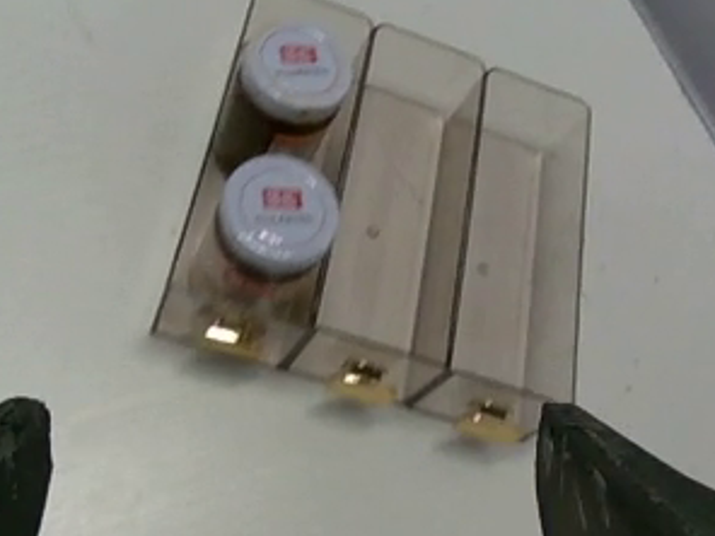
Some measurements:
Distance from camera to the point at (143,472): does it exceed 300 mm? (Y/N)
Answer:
Y
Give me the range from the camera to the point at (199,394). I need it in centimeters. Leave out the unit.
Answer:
52.9
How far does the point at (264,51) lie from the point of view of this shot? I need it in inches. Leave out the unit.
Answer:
20.6
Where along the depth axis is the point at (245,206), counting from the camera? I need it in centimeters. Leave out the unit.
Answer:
47.7
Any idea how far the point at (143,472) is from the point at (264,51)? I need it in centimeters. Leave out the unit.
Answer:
23.7
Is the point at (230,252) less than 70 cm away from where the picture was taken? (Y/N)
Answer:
Y
